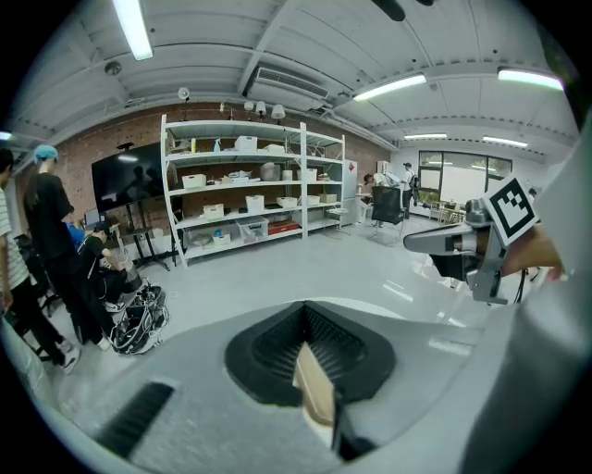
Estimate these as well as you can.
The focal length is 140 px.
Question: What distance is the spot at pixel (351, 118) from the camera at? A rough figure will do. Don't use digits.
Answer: two hundred ninety-two centimetres

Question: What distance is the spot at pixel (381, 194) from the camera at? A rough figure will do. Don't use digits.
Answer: two hundred five centimetres

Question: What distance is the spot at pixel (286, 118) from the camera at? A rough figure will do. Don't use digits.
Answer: two hundred twenty-six centimetres

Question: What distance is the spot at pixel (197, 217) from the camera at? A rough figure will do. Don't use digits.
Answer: one hundred seventy-five centimetres

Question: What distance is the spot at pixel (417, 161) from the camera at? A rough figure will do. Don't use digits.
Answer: three hundred ninety-nine centimetres

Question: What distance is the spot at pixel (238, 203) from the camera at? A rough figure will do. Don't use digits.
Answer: two hundred twenty-five centimetres

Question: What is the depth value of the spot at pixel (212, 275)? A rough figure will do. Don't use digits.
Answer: one hundred forty-six centimetres

